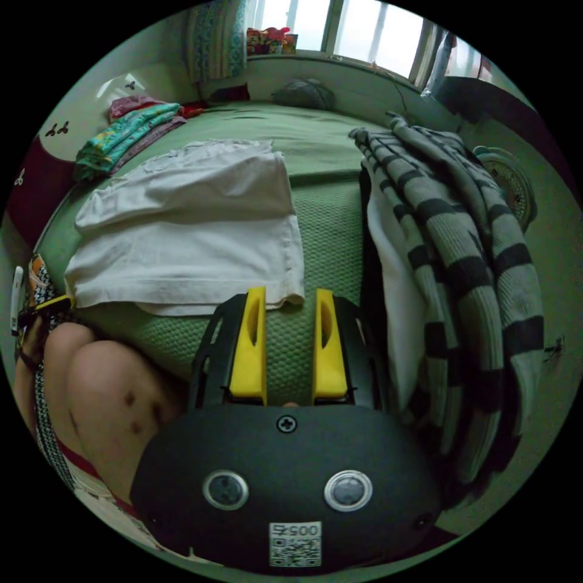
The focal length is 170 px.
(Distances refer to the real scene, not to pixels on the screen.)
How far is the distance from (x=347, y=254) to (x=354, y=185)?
0.558 feet

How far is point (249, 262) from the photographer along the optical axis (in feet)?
0.635

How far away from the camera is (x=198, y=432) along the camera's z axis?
4.0cm

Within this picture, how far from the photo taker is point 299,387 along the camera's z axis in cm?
15.7

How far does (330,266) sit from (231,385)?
174 millimetres

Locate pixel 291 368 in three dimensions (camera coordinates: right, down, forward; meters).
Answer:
(-0.002, 0.072, 0.161)

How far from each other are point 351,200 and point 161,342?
13.70 inches

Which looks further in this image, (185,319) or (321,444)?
(185,319)

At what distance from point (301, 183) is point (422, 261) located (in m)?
0.273

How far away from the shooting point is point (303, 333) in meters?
0.173

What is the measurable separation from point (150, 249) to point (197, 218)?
0.085 m

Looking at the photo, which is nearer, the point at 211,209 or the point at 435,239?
the point at 435,239

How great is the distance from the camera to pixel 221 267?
19.1 centimetres

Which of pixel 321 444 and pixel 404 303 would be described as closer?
pixel 321 444

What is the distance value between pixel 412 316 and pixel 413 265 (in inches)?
0.88

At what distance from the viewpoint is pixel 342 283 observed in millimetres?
195

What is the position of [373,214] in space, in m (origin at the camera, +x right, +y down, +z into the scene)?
(0.064, -0.065, 0.120)

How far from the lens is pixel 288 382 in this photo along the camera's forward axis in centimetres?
15.7

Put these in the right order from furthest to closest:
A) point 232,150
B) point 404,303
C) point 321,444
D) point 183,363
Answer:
1. point 232,150
2. point 183,363
3. point 404,303
4. point 321,444

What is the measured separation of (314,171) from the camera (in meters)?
0.257

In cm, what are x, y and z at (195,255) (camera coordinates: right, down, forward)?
(-12.7, -5.2, 19.6)

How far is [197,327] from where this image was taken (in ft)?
0.557

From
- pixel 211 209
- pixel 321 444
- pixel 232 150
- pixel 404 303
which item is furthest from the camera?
pixel 232 150
